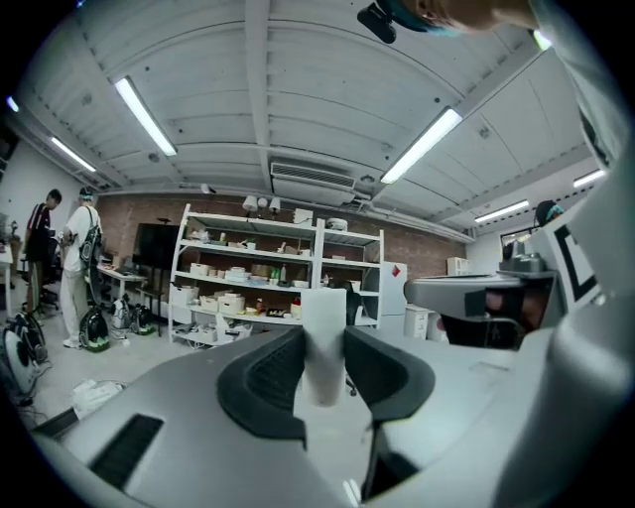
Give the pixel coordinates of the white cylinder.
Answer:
(322, 305)

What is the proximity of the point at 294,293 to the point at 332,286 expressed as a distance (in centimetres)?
85.5

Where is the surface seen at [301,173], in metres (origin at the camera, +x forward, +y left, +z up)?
(2.051, 0.296, 1.175)

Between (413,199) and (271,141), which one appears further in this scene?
(413,199)

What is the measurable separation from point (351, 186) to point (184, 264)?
10.238ft

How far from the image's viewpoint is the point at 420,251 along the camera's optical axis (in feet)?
10.596

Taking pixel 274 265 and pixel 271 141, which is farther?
pixel 274 265

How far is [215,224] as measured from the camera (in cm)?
215.1

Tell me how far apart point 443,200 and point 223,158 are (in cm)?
429.2

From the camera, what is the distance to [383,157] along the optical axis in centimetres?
186.7

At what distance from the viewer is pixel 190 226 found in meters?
1.873

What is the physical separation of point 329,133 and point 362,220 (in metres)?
1.809

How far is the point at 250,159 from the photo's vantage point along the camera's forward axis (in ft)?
6.808

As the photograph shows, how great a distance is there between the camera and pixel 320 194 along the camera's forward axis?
244.9cm

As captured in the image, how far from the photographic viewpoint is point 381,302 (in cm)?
211.5

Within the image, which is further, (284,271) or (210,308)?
(284,271)

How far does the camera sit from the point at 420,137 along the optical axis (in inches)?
42.95

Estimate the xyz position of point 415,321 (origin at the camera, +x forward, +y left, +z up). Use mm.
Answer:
(2345, -1722, -1275)
